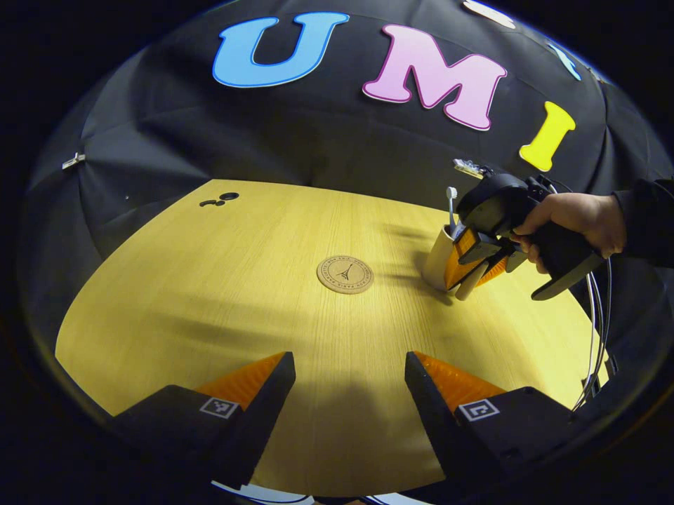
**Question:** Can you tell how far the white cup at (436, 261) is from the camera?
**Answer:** approx. 0.346 meters

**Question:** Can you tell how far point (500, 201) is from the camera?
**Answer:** approx. 0.176 meters

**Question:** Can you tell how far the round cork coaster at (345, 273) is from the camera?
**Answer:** approx. 0.354 meters

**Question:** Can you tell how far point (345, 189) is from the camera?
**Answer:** approx. 0.637 meters

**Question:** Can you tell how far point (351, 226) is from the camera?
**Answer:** approx. 0.491 meters

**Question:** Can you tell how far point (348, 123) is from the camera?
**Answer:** approx. 0.472 meters

